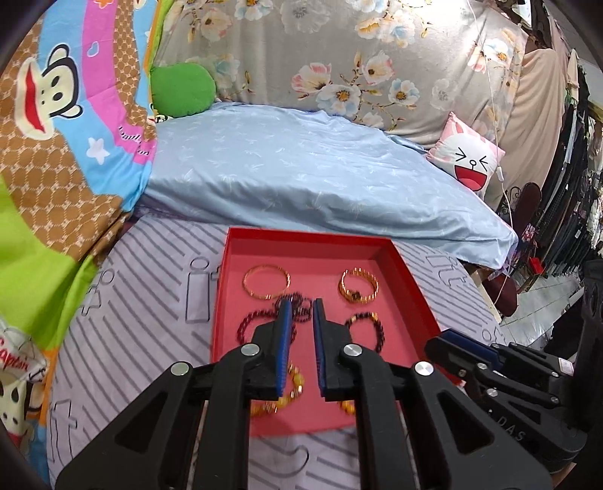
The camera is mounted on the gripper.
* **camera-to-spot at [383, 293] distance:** 32 cm
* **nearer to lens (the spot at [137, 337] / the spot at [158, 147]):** the spot at [137, 337]
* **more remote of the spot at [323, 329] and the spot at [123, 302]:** the spot at [123, 302]
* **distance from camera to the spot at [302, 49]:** 78 cm
